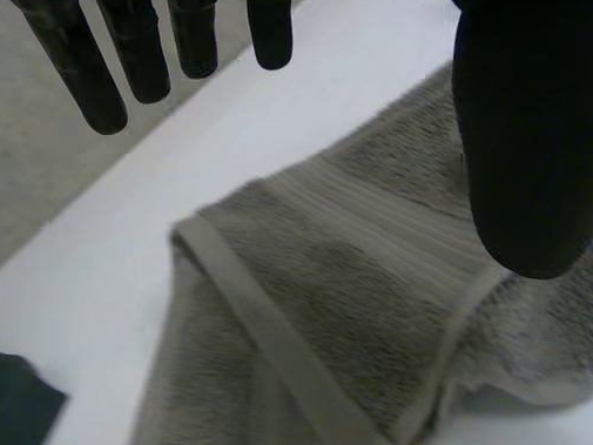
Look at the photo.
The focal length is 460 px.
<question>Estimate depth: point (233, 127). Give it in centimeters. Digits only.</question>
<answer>48.6</answer>
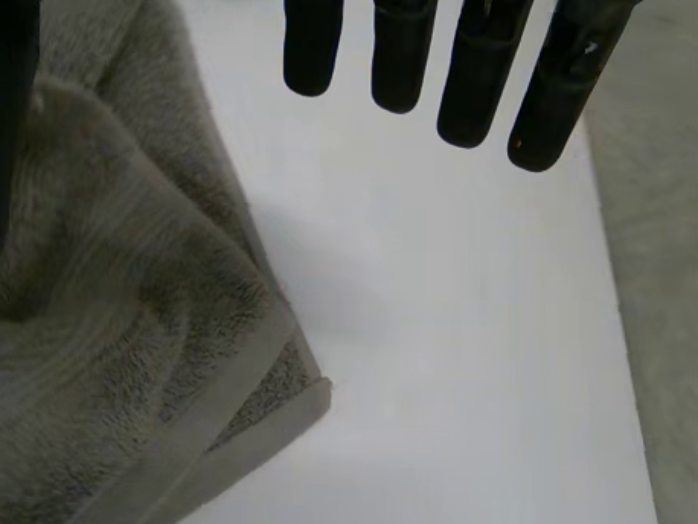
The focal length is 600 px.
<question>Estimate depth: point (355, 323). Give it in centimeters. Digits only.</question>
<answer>31.5</answer>
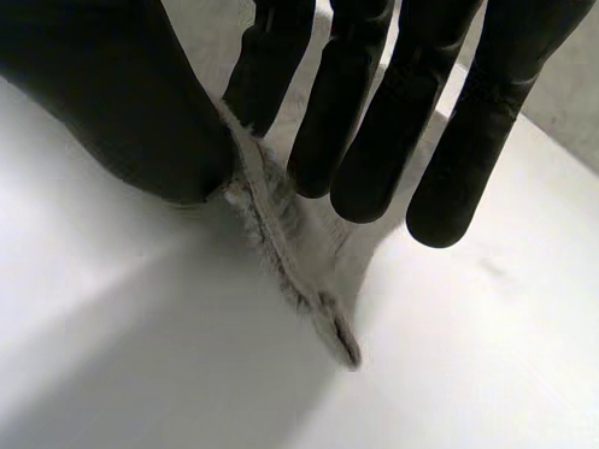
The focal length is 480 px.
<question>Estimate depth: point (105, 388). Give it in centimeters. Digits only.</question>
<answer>16.2</answer>
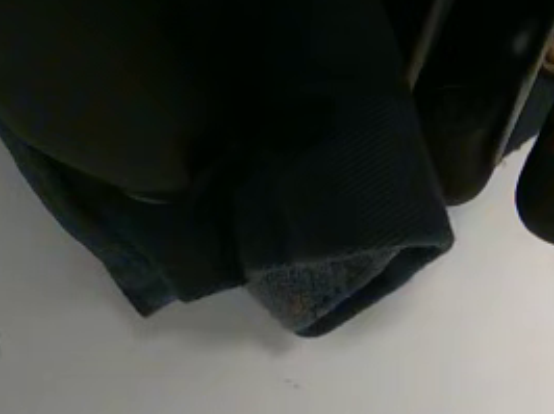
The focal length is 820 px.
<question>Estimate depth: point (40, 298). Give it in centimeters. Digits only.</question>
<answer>13.5</answer>
